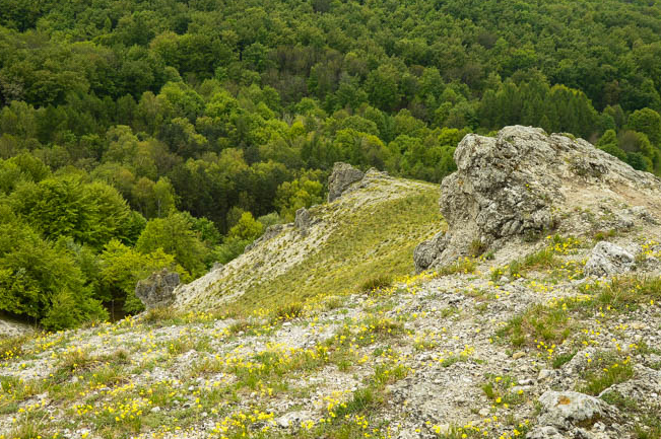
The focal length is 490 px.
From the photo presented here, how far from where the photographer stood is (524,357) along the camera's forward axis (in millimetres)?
13911

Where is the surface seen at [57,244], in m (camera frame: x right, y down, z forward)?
(-34.51, 3.25, 63.26)

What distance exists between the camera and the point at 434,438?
10.9 metres

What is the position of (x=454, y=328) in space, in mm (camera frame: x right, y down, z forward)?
(4158, 3680, 16360)

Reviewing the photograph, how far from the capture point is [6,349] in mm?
18267

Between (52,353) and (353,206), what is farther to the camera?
(353,206)

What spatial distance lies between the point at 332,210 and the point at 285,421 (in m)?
54.4

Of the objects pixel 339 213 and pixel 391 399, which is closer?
pixel 391 399

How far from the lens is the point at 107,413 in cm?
1297

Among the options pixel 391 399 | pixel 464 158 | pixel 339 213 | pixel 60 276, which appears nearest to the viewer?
pixel 391 399

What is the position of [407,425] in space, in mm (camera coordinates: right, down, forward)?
(1812, 4833, 11407)

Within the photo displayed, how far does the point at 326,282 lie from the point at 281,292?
18.1ft

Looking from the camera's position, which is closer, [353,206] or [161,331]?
[161,331]

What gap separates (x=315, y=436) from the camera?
11321 millimetres

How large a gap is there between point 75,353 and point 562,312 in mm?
16022

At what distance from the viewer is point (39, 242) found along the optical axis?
54.1 m

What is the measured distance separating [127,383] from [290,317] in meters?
6.99

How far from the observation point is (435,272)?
22.6 meters

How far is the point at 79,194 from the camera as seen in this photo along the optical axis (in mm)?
78984

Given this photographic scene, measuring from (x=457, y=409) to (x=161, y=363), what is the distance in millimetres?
9656

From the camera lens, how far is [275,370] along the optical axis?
1479 centimetres

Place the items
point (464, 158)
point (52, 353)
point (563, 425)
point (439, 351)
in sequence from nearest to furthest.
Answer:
point (563, 425), point (439, 351), point (52, 353), point (464, 158)

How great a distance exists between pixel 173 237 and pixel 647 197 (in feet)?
227
